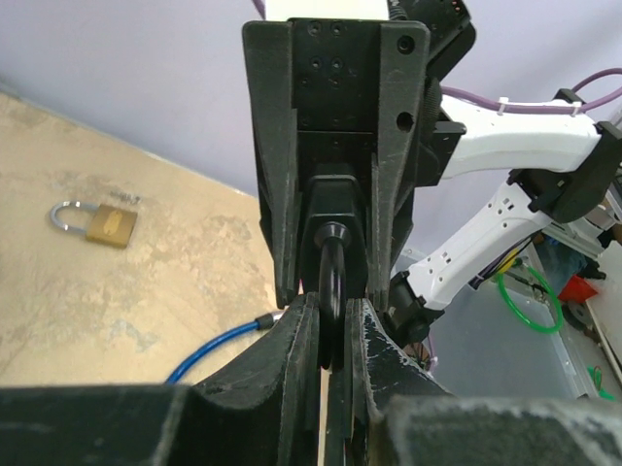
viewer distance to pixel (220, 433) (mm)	46
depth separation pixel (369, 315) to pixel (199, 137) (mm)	692
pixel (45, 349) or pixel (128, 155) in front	pixel (45, 349)
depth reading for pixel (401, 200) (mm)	185
